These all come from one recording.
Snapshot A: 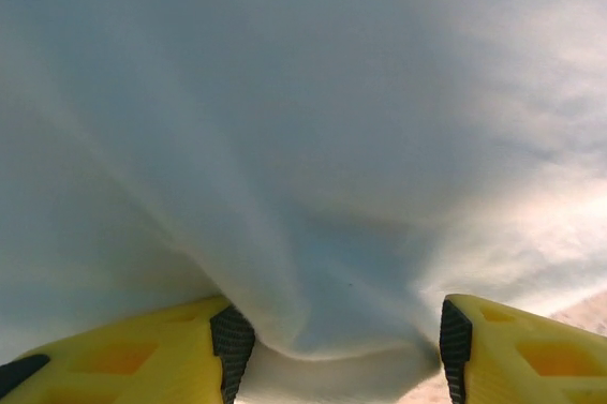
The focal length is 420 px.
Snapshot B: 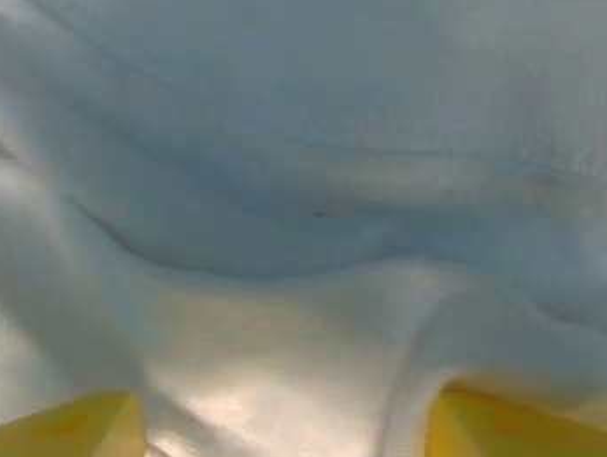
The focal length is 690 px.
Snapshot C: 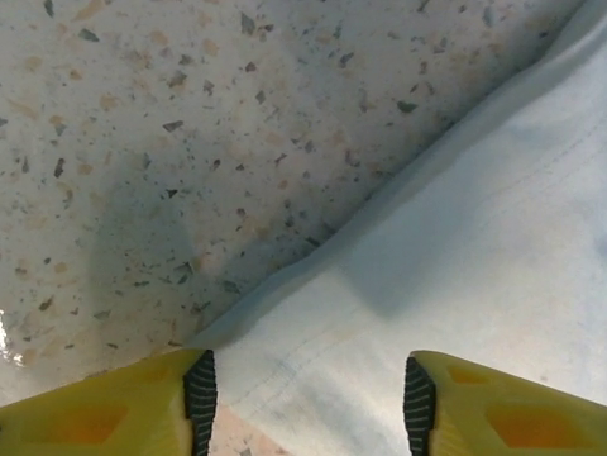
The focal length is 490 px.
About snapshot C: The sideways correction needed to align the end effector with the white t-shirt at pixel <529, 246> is 5.4 centimetres right.
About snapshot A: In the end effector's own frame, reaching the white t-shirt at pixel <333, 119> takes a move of 0.1 centimetres left, 4.4 centimetres up and 0.6 centimetres forward.
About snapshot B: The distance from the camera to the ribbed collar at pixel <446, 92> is 8.3 centimetres.
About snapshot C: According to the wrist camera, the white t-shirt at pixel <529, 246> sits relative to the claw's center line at 0.7 centimetres up.
